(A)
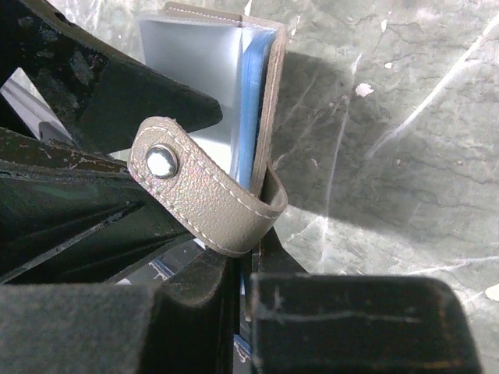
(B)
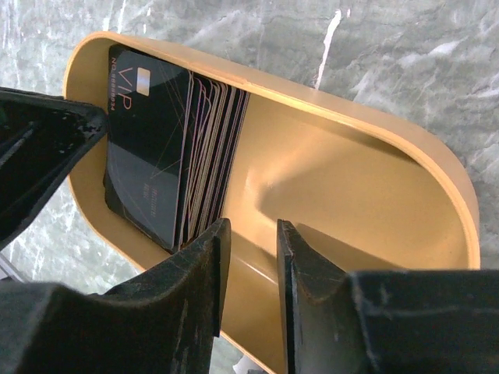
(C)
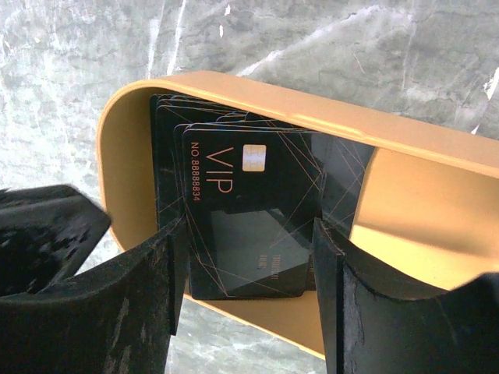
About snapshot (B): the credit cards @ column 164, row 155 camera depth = 0.154 m
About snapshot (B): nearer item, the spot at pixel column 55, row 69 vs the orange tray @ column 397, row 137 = the orange tray @ column 397, row 137
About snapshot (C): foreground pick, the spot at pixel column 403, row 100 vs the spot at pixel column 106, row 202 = the spot at pixel column 403, row 100
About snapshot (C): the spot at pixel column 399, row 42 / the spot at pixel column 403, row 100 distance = 0.022 m
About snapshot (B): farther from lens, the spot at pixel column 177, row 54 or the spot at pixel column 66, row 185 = the spot at pixel column 66, row 185
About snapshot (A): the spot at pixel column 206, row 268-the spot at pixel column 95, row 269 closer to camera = the spot at pixel column 206, row 268
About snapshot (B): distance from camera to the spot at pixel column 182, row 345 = 0.068 m
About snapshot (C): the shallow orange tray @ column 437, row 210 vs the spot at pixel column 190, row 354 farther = the spot at pixel column 190, row 354
